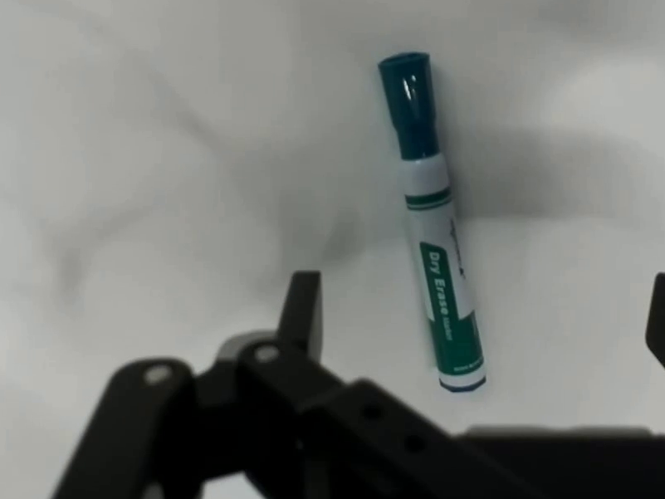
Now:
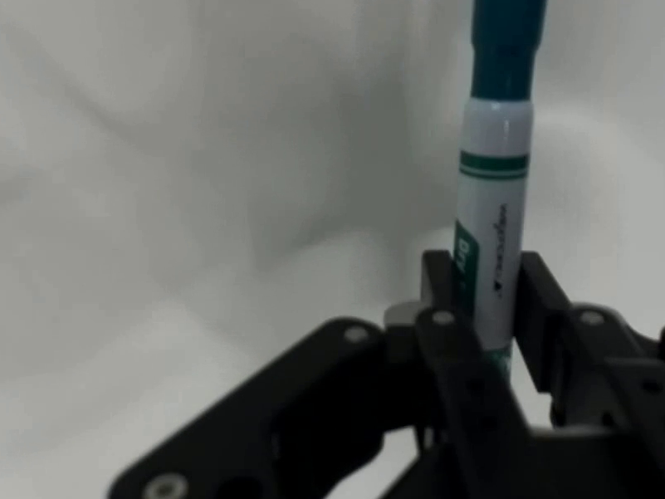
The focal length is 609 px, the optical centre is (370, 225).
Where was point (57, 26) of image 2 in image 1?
[32, 302]
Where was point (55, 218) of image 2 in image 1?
[51, 428]
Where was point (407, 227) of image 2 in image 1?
hidden
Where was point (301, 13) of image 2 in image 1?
[200, 274]
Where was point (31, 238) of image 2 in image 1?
[37, 443]
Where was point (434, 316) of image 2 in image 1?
on the gripper
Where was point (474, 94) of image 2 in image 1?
moved
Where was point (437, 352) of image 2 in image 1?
on the gripper
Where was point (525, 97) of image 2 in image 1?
moved
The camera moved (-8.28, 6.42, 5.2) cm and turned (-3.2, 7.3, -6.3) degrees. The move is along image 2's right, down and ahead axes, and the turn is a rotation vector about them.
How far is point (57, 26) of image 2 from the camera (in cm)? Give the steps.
Same point in image 1: (32, 302)
Lens distortion: small
Corrected for the turn = (32, 302) rotated by (3.2, -7.3, 6.3) degrees = (-81, 228)
Disparity in y = 228 - 26 = 202 px
Pixels from centre = 228 - 225 = 3 px
Depth = (focal length * move down - pixels from centre * move ahead) / disparity = (609 * 6.42 - 3 * 5.2) / 202 = (3909.78 - 15.6) / 202 = 3894.18 / 202 = 19.3 cm
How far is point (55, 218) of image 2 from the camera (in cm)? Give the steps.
Same point in image 1: (51, 428)
Lens distortion: small
Corrected for the turn = (51, 428) rotated by (3.2, -7.3, 6.3) degrees = (-70, 363)
Disparity in y = 363 - 218 = 145 px
Pixels from centre = 363 - 225 = 138 px
Depth = (focal length * move down - pixels from centre * move ahead) / disparity = (609 * 6.42 - 138 * 5.2) / 145 = (3909.78 - 717.6) / 145 = 3192.18 / 145 = 22.0 cm
